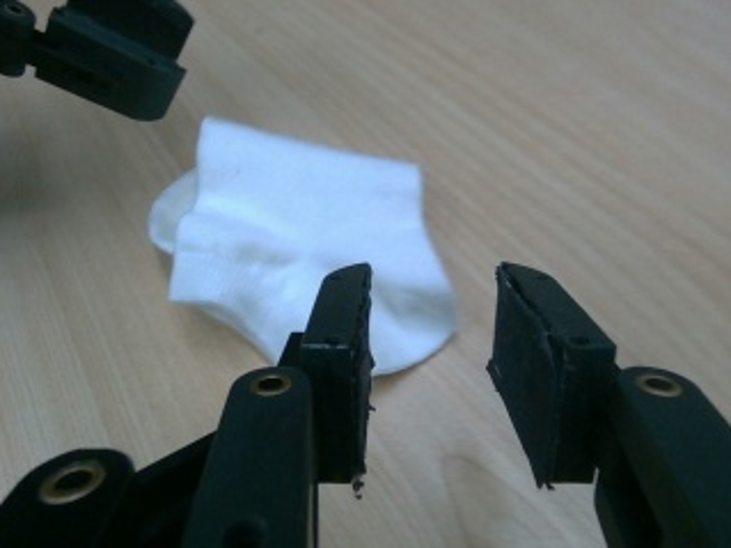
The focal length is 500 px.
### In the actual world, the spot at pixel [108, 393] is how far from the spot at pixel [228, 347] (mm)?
39 mm

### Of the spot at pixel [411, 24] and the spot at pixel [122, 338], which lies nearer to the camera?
the spot at pixel [122, 338]

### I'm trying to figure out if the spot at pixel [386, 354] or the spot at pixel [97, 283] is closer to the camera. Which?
the spot at pixel [386, 354]

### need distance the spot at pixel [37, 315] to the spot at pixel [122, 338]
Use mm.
36 mm

